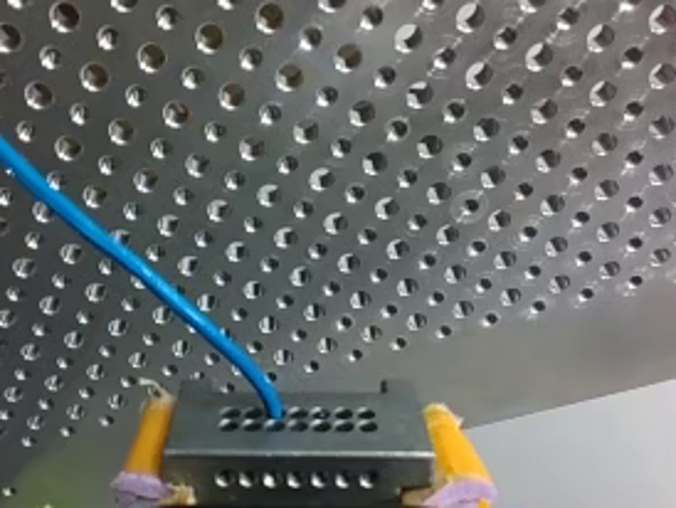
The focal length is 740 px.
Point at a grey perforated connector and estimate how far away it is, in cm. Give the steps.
Location: (292, 467)
Opposite edges: (163, 447), (430, 444)
Apparent span = √((430 - 163)² + (447 - 444)²) = 267 px
Physical span ≈ 4.1 cm
Depth = focal length × physical span / apparent span = 740 × 4.1 / 267 = 11.4 cm
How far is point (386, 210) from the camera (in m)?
0.285
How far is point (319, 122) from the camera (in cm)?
25.8
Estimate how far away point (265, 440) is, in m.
0.115
